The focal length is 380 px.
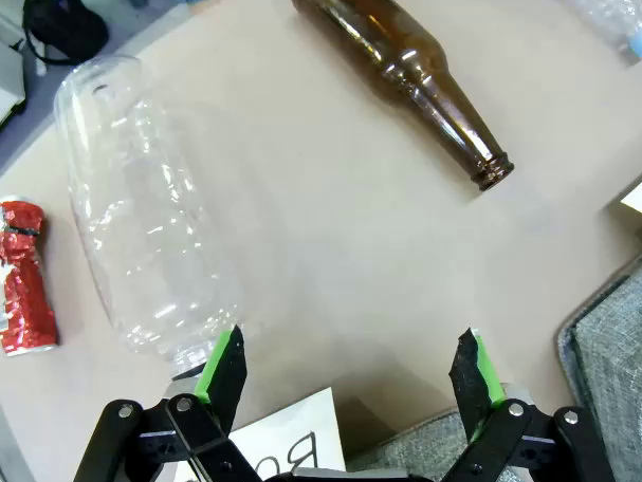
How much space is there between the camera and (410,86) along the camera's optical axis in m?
0.211

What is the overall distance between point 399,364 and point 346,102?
172 millimetres

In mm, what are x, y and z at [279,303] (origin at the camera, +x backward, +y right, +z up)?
(-235, -26, -39)

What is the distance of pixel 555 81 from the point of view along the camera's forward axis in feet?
0.727

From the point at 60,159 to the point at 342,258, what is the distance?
0.279 meters

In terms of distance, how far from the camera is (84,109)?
0.673ft

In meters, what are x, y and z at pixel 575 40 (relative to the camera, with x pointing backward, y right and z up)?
(-0.222, 0.197, 0.161)

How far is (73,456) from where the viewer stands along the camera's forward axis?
251 mm

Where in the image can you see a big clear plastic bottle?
[143,228]

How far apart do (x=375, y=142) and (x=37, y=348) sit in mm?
309

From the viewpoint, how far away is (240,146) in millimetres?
253

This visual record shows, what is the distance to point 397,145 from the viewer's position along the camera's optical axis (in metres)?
0.235

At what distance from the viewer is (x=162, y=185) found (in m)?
0.215

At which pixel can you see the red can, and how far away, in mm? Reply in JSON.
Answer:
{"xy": [21, 290], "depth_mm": 251}

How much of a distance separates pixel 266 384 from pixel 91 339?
151 millimetres

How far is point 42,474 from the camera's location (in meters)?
0.257
